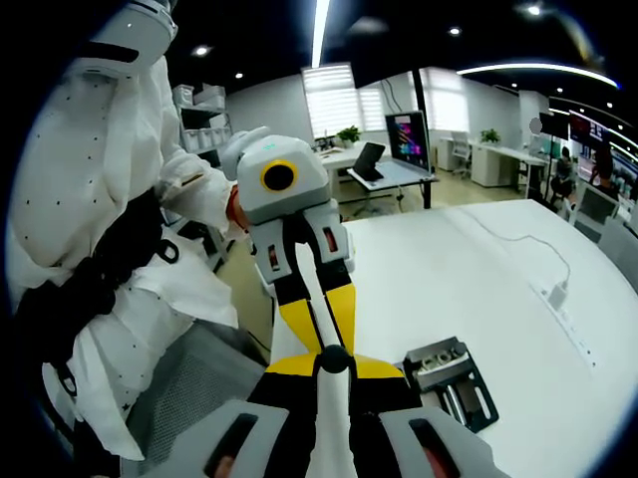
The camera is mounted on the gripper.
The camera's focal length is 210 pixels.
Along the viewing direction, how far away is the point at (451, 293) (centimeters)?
37.0 centimeters

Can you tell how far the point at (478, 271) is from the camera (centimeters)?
40.0 centimeters

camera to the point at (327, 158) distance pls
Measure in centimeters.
211.8 centimeters

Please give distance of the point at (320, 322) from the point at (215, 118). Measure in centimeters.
321.8 centimeters

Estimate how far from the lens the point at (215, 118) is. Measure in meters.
2.268 meters

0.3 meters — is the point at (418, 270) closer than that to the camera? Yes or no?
no

